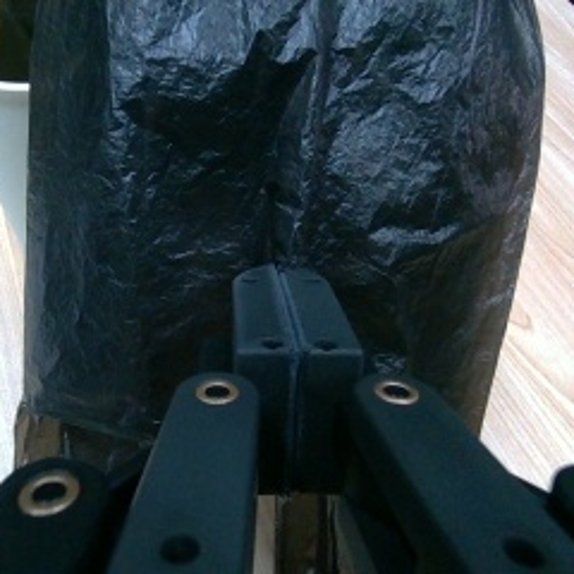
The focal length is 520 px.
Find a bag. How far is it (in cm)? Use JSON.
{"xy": [194, 180], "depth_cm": 10.5}
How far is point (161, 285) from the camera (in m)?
0.109
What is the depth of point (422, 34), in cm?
10.6
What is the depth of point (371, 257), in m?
0.110
